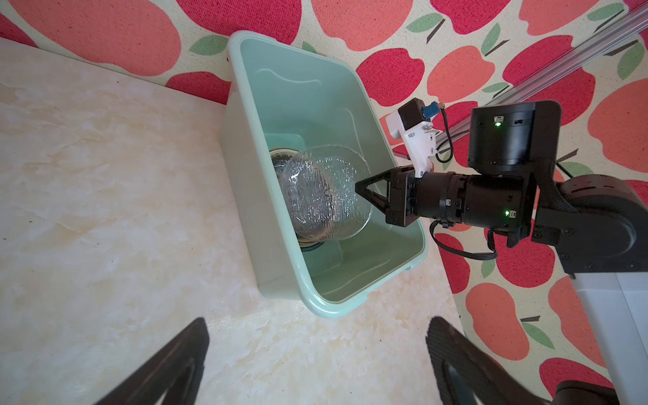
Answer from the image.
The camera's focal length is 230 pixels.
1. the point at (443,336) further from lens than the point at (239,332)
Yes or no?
No.
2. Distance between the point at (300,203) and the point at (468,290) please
646 millimeters.
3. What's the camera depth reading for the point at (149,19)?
335 millimeters.
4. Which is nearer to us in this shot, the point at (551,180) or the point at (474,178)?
The point at (551,180).
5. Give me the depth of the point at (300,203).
401 millimeters.
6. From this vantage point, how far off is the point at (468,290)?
711 millimeters.
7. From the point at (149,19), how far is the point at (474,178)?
491 millimeters.
